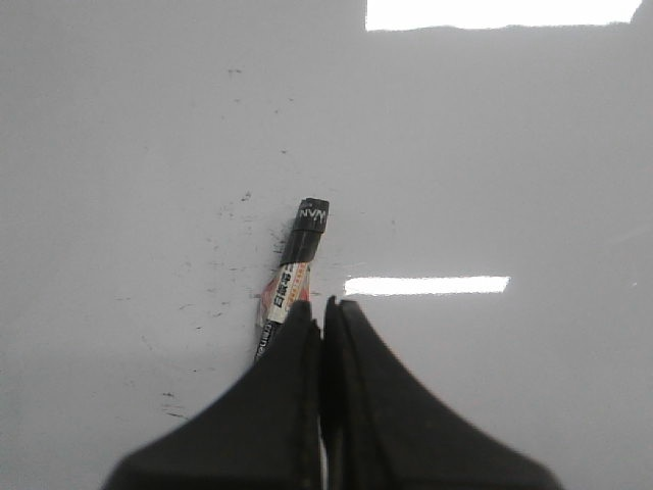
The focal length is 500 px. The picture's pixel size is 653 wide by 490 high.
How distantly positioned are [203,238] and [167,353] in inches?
3.03

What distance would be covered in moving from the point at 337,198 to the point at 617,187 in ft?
0.64

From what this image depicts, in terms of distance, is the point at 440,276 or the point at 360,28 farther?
the point at 360,28

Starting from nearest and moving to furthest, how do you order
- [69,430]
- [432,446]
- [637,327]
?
[432,446] < [69,430] < [637,327]

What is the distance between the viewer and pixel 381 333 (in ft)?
1.08

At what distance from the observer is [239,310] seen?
0.33 meters

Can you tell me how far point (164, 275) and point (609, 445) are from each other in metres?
0.31

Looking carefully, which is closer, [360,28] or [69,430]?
[69,430]

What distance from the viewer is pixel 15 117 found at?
1.135 feet

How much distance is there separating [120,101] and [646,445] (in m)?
0.41

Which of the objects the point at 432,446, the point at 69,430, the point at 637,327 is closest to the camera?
the point at 432,446

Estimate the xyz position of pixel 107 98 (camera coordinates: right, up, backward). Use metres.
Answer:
(-0.153, 0.086, -0.350)

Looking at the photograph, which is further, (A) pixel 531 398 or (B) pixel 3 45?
(B) pixel 3 45

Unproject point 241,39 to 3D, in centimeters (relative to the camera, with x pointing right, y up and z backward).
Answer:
(-6.2, 13.2, -36.1)

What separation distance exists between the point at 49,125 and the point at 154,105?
0.07 m

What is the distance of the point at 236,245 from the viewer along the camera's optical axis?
1.103ft

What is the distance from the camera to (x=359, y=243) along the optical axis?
340mm

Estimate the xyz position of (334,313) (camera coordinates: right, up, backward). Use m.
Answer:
(0.002, -0.021, -0.117)

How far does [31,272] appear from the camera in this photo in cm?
32.8

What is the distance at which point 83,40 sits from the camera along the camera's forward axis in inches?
14.04

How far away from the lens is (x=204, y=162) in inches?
13.58

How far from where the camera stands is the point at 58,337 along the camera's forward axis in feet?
1.06

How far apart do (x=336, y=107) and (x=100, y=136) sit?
164 mm
